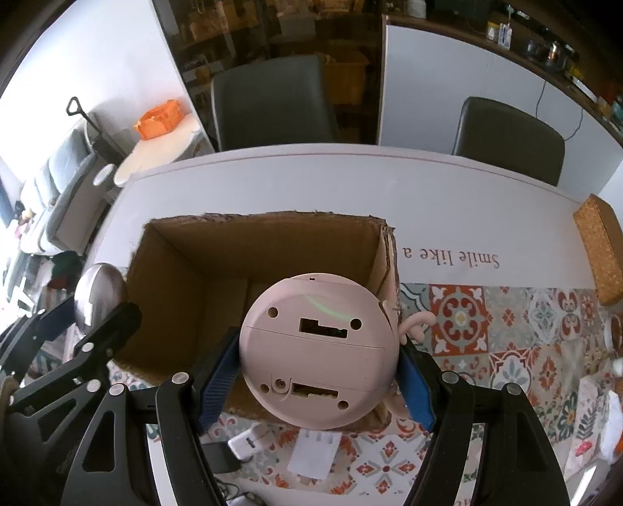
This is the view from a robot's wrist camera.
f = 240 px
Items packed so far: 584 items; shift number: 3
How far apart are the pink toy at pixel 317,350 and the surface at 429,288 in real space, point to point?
26.6 centimetres.

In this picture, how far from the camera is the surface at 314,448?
21.8 centimetres.

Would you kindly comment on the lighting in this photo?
Bright light comes in at the left, while the shelves at the back are dim.

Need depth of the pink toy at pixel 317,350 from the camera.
9.0 centimetres.

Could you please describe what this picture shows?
A two-jawed black gripper with blue pads holds a round pink plastic object over an open box on a white table, with chairs and a room behind it.

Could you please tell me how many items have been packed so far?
584 items

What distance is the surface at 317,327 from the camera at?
9.5 centimetres.

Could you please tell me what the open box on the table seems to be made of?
Brown cardboard

